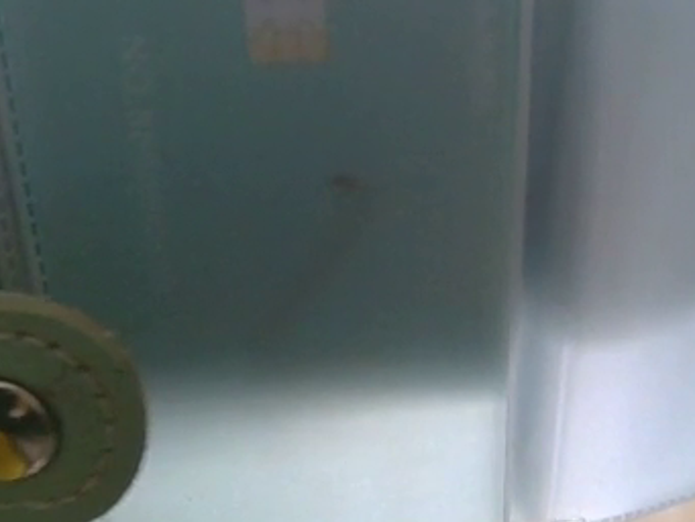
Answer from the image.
which nearer pixel (23, 25) vs pixel (461, 215) ... pixel (23, 25)
which nearer pixel (545, 115) vs pixel (645, 494) ... pixel (545, 115)
estimated depth of pixel (111, 251) ... 8.8cm
depth reading for pixel (278, 294) ... 9.6cm
pixel (172, 3) camera depth ... 8.2cm
